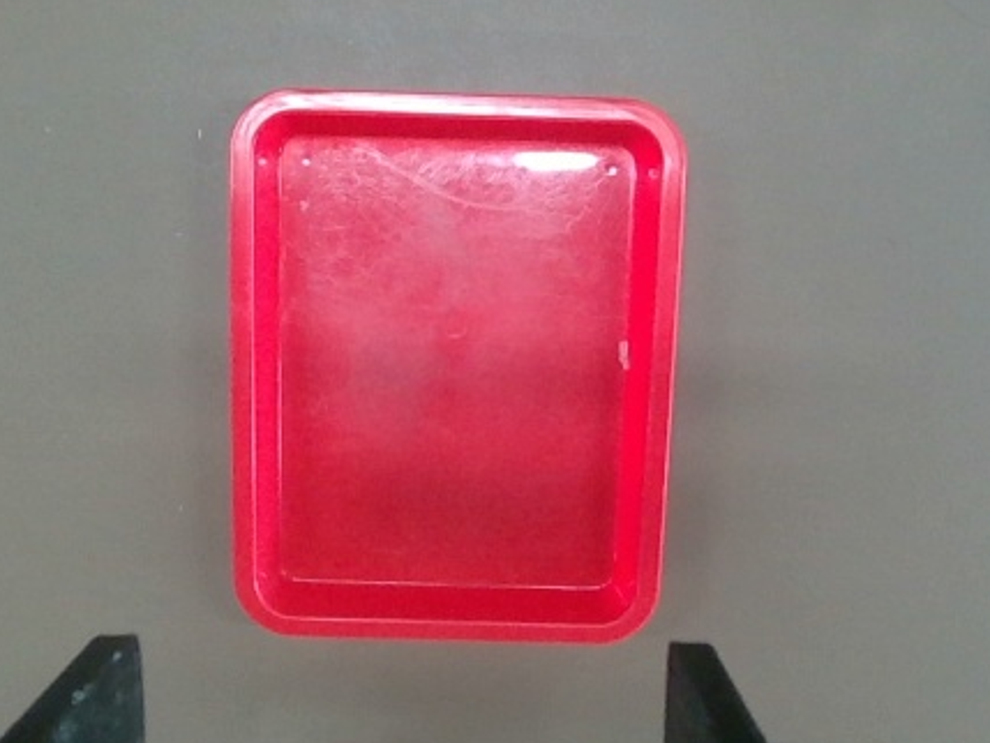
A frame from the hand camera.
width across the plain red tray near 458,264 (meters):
0.266
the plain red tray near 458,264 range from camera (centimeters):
55.7
